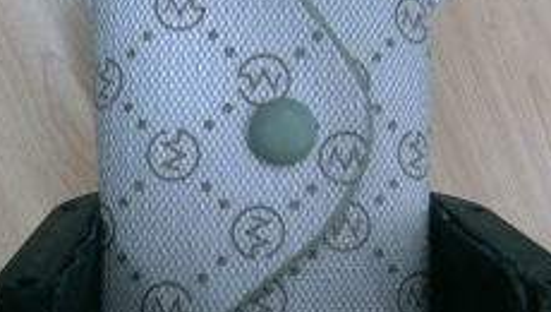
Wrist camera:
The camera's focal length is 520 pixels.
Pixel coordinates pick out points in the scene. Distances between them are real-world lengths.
I'm wondering how far the point at x=216, y=42 is from the point at x=188, y=205. Reply in plain English.
Answer:
Roughly 26 mm in a straight line.
Tell me how far into the scene the flat grey woven-fabric pouch at x=259, y=133 sits, measured from the camera. Reply in plain English.
Answer:
That's 83 mm.
Can you tell how far the point at x=200, y=198 is from the camera? Reply in plain English.
Answer:
Close to 82 mm.
